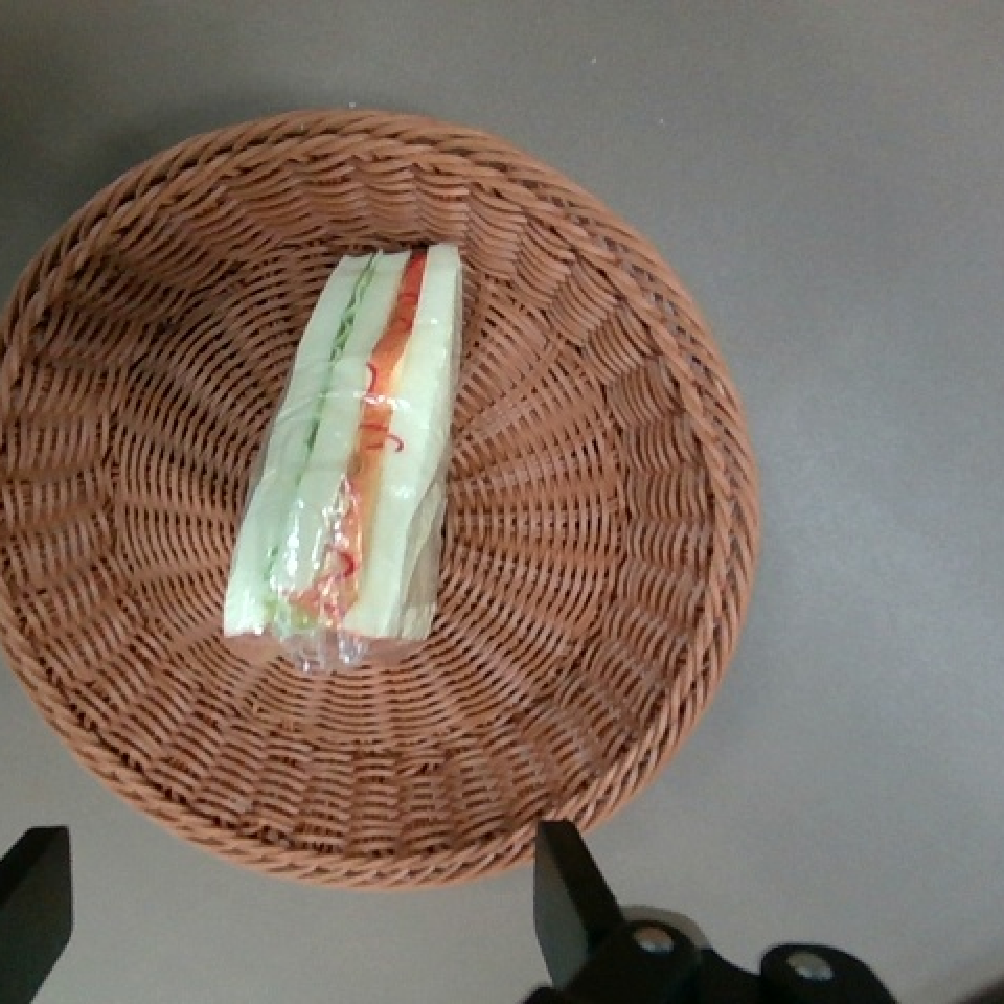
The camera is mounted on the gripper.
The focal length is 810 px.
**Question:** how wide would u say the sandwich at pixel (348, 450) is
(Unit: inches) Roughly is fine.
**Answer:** 2 in

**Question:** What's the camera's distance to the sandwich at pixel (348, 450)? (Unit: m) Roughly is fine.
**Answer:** 0.24 m

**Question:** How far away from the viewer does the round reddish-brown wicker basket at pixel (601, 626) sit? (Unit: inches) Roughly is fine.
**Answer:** 13 in

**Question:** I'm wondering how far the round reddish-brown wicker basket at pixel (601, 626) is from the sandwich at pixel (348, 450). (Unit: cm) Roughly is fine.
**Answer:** 15 cm

